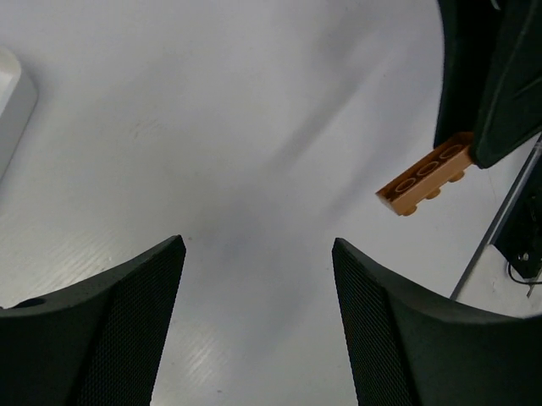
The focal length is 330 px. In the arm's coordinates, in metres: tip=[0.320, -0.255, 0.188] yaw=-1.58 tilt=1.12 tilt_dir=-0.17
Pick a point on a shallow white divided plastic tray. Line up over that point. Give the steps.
Shallow white divided plastic tray: at (18, 89)
Where the gripper would land: (206, 261)
Error right in the image ≈ -0.159 m
Error up in the image ≈ 0.129 m
Image right, in the arm's axes = (cos(yaw), sin(yaw)) = (cos(-1.58), sin(-1.58)) = (-0.009, -1.000)
Image up, in the arm's axes = (-sin(yaw), cos(yaw)) = (1.000, -0.009)
Move = error right × image right + error up × image up = -0.159 × (-0.009, -1.000) + 0.129 × (1.000, -0.009) = (0.130, 0.158) m
New position = tip + move = (0.320, -0.255) + (0.130, 0.158) = (0.450, -0.097) m
Distance to move = √(0.130² + 0.158²) = 0.205 m
Lined up before moving (within 0.02 m)? 0.205 ≥ 0.02, so no
